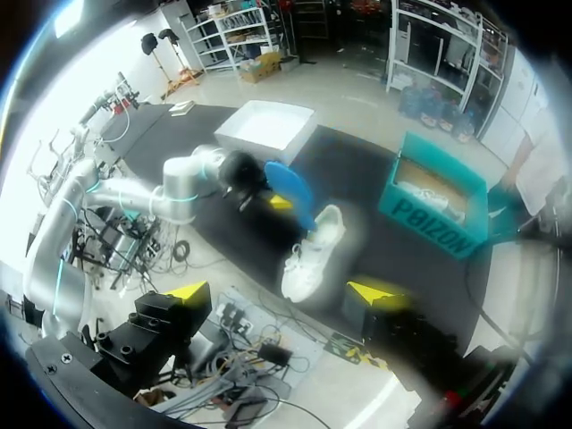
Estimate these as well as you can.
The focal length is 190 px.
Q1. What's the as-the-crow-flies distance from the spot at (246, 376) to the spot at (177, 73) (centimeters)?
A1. Looks like 566.0 centimeters.

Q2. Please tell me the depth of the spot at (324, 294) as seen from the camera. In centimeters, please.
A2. Roughly 51.2 centimeters from the viewpoint.

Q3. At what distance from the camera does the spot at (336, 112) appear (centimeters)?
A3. That's 198.4 centimeters.

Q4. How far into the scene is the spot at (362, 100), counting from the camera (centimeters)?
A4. It's 202.0 centimeters away.

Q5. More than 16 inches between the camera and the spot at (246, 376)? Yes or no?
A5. yes

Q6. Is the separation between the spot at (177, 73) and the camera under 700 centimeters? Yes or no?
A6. yes

